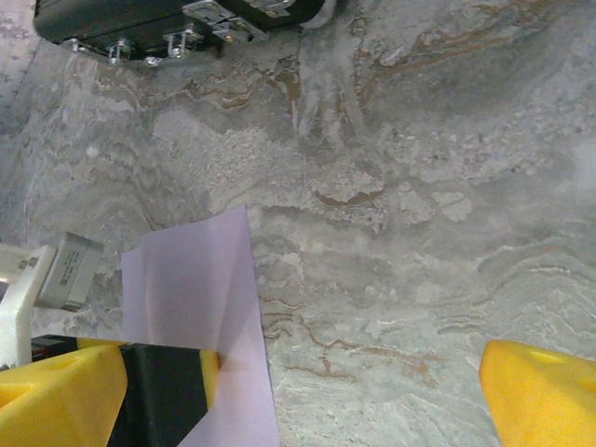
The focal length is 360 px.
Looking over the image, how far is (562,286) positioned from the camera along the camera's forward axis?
0.124 meters

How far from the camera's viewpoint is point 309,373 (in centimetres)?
19.5

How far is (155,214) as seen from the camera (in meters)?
0.306

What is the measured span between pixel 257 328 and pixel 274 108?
0.134 meters

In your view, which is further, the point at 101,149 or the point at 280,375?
the point at 101,149

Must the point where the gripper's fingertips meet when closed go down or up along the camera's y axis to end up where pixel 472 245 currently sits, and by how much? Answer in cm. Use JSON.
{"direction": "up", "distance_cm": 2.7}

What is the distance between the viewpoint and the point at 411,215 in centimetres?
16.1

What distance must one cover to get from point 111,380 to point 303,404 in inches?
5.24

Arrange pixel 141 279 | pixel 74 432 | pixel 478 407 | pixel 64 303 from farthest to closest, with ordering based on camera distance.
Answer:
pixel 141 279 > pixel 64 303 > pixel 478 407 > pixel 74 432

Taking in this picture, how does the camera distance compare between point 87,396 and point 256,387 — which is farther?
point 256,387

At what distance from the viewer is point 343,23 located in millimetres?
188

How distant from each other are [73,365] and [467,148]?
14.9 centimetres

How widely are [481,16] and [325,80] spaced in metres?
0.078

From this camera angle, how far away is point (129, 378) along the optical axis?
18.2cm

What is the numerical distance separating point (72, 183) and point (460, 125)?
1.481ft

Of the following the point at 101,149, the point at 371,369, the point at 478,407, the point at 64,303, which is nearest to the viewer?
the point at 478,407

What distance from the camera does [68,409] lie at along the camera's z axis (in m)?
0.073

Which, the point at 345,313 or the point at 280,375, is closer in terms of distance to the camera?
the point at 345,313

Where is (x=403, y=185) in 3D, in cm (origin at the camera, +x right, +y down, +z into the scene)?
(4.7, -1.7, 16.4)

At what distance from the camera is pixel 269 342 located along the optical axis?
0.215m

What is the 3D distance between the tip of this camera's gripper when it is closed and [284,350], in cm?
12.0

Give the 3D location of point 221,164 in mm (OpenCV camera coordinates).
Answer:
(-54, -41, 250)

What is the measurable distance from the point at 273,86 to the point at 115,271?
24.7cm

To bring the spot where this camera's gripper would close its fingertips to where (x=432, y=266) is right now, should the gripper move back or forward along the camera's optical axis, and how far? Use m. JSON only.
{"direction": "forward", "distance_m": 0.061}

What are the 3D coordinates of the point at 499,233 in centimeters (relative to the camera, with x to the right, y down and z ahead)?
(7.6, 0.4, 13.8)

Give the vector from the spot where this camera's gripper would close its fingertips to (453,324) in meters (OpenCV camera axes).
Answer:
(0.062, 0.006, 0.054)

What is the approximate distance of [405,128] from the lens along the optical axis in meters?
0.164
